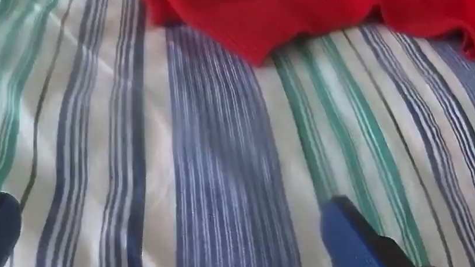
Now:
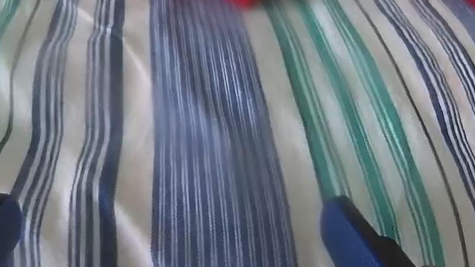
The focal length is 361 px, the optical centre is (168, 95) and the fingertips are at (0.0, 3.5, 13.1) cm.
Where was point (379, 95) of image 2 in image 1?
[380, 150]
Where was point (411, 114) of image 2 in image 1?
[409, 166]
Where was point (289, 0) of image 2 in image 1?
[297, 58]
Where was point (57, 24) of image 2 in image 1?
[78, 75]
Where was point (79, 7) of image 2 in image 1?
[99, 58]
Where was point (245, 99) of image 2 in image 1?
[259, 156]
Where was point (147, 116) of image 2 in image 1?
[168, 169]
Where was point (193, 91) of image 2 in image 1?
[211, 147]
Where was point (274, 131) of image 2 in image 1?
[285, 186]
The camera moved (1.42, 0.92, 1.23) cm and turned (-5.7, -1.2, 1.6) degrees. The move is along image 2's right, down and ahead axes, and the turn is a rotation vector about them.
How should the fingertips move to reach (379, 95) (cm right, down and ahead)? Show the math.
Same point in image 1: (380, 150)
Lens distortion: too large to triangulate
Estimated depth ~ 15.5 cm
Right of the camera ~ 10.3 cm
Down from the camera ~ 0.0 cm
Offset = (right, down, depth) - fingertips = (10.3, 0.0, 15.5) - (0.0, 3.5, 13.1) = (10.3, -3.5, 2.4) cm
Between the fingers? no
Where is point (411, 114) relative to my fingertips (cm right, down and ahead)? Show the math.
Same point in image 1: (409, 166)
Lens distortion: too large to triangulate
Estimated depth ~ 14.6 cm
Right of the camera ~ 11.8 cm
Down from the camera ~ 0.9 cm
Offset = (right, down, depth) - fingertips = (11.8, 0.9, 14.6) - (0.0, 3.5, 13.1) = (11.8, -2.6, 1.5) cm
Between the fingers? no
